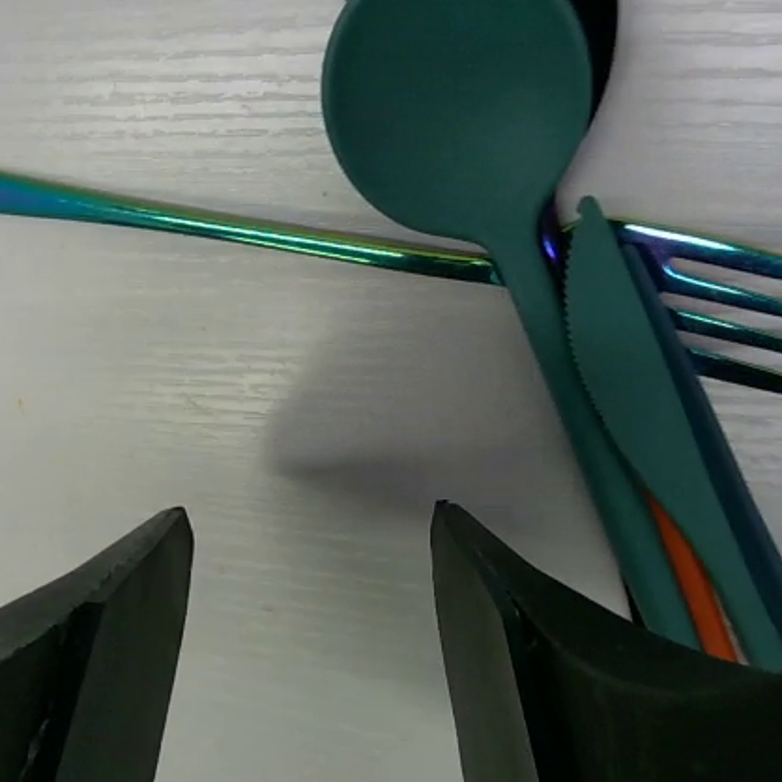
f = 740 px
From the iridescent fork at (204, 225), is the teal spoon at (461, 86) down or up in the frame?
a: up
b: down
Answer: a
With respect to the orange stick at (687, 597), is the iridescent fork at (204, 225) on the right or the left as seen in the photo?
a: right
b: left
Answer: b
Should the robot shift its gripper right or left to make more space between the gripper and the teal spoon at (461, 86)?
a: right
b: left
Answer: b
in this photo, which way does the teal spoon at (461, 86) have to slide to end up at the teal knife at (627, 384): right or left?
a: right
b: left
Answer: a
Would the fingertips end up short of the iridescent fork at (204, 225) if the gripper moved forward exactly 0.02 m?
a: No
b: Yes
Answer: b
